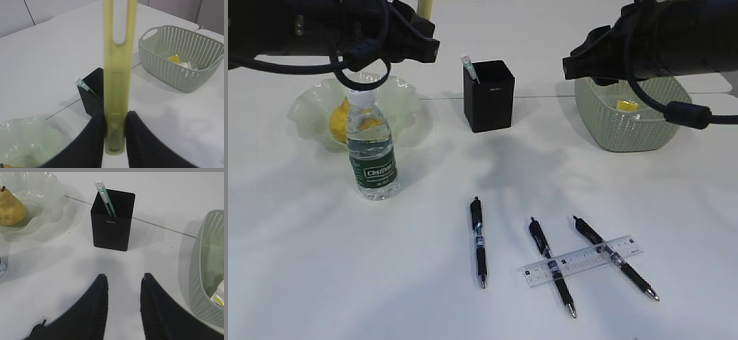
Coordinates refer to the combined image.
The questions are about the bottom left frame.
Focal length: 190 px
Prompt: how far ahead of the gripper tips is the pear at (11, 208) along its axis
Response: 30.4 centimetres more.

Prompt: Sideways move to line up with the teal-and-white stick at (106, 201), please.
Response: It comes to 3.0 centimetres to the left.

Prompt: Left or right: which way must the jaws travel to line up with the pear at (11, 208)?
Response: It's left for the pear at (11, 208).

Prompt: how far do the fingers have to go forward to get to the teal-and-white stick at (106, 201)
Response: Close to 28.9 centimetres.

